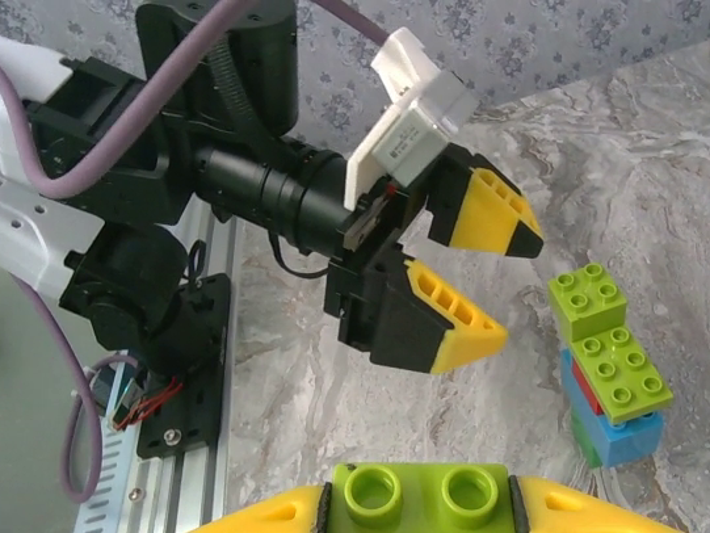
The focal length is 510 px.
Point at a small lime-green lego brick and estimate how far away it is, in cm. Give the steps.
Location: (630, 390)
Edges: (600, 332), (643, 413)
Size in the image = √((643 - 600)² + (413 - 332)²) = 92 px
Actual size ≈ 4.9 cm
Distance from the camera = focal length × actual size / size in the image = 510 × 4.9 / 92 = 27.2 cm
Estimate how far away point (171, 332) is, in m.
0.424
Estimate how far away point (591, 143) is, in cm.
54.8
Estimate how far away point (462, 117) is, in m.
0.228
